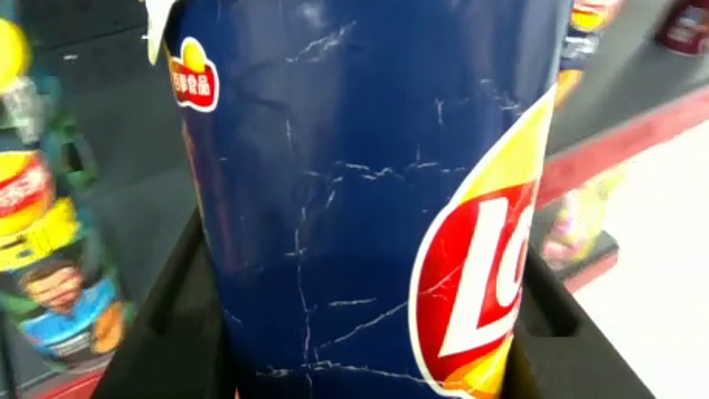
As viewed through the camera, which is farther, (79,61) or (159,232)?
(79,61)

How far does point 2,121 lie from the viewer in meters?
0.18

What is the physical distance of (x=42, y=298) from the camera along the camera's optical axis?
24.5 centimetres

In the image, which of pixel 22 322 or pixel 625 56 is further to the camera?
pixel 625 56

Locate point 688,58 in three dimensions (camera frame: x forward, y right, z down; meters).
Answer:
(0.615, 0.381, -0.162)

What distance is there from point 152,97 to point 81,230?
28.7 cm

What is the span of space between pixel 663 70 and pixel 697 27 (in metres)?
0.06

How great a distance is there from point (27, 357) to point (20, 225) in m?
0.15

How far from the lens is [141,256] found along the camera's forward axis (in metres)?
0.37

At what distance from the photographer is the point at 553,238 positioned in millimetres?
858

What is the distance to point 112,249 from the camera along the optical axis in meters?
0.37

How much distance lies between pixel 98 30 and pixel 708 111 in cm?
65.8

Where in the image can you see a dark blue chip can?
(338,148)

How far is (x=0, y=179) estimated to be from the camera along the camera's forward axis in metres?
0.19

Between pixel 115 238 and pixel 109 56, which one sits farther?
pixel 109 56

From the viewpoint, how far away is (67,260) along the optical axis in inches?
9.48

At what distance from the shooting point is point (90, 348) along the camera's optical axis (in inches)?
11.43

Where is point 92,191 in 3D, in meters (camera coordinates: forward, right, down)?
(0.407, -0.224, -0.006)
